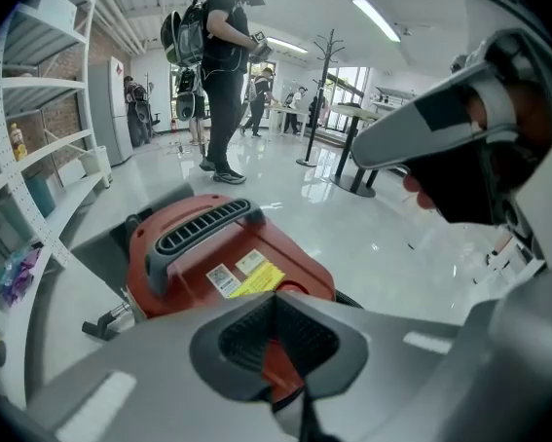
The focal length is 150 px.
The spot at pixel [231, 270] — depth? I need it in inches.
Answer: Its depth is about 5.3 inches.
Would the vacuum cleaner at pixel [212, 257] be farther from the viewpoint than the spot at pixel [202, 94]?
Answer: no
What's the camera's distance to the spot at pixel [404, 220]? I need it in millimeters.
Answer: Roughly 1103 millimeters.
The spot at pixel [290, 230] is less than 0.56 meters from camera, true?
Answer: no
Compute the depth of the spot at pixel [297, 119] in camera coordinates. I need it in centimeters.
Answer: Looks like 404.3 centimeters.
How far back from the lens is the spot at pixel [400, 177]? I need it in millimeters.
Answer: 2535 millimeters from the camera.
